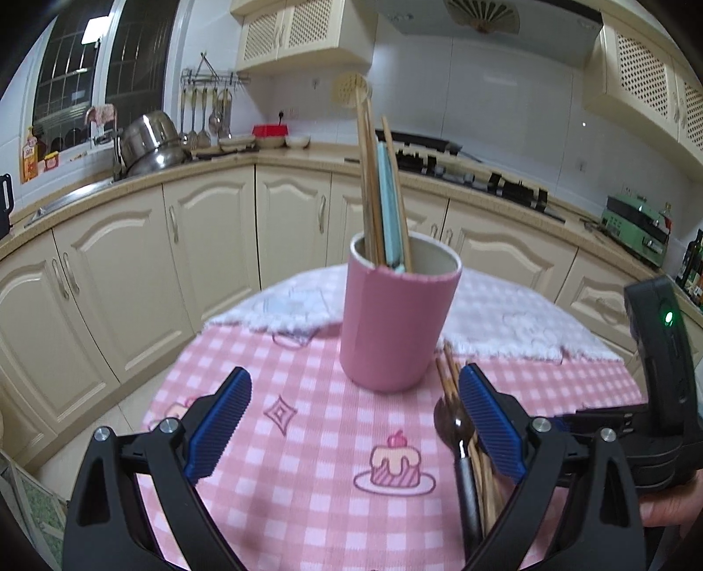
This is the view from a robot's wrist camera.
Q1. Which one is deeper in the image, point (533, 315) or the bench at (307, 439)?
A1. point (533, 315)

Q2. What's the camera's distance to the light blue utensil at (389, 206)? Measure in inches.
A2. 7.8 in

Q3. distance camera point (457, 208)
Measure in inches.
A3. 27.6 in

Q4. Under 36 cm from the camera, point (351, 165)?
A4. nope

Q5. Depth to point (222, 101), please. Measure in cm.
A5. 116.0 cm

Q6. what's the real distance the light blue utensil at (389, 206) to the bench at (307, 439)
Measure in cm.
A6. 18.2 cm

